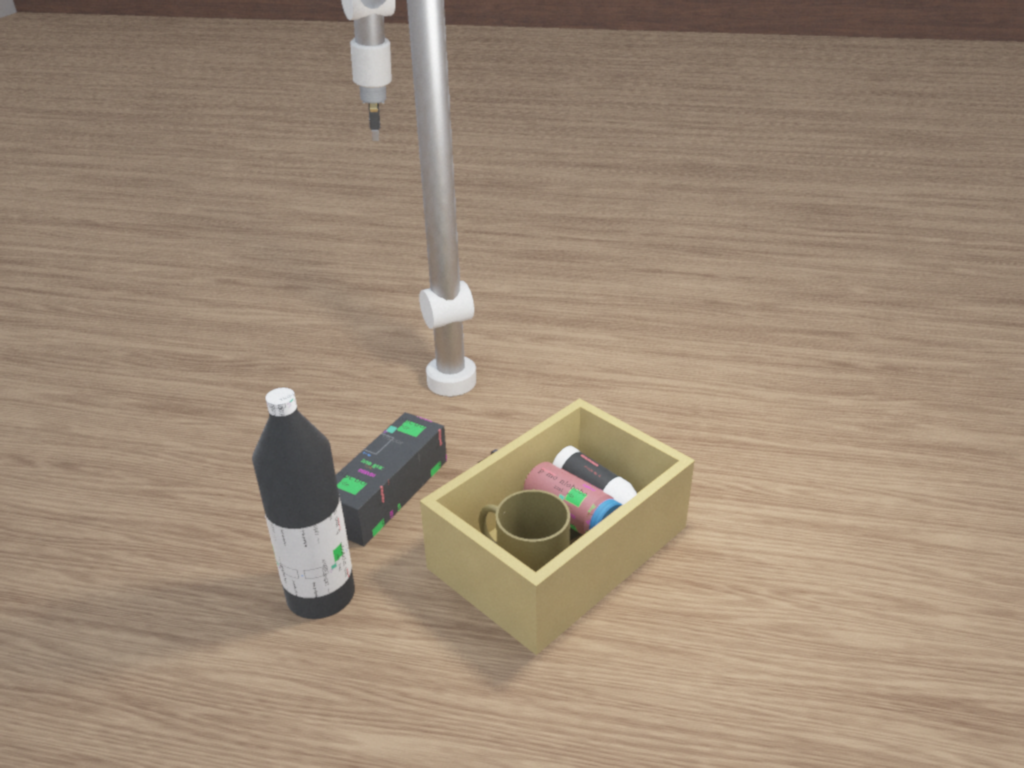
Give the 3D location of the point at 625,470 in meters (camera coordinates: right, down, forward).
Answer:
(0.160, 0.122, 1.236)

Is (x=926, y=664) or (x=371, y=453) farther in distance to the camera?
(x=371, y=453)

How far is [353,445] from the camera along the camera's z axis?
137.6 centimetres

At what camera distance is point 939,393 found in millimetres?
1462

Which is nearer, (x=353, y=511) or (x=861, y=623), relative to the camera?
(x=861, y=623)

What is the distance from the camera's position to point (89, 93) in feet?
9.68

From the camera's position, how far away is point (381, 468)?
48.07 inches

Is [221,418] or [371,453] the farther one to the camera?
[221,418]

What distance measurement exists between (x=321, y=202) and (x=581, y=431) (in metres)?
1.18

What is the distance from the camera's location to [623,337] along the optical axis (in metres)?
1.62

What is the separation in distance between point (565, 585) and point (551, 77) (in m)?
2.37

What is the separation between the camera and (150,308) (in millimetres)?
1743

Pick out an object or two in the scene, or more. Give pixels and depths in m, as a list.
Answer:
- jar [574, 494]: 1.137 m
- box [389, 474]: 1.210 m

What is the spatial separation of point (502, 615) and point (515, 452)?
22.1 cm

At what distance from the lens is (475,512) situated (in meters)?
1.17

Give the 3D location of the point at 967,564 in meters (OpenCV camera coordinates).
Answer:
(0.597, 0.237, 1.150)

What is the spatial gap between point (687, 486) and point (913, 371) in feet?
1.98

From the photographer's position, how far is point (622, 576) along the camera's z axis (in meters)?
1.13
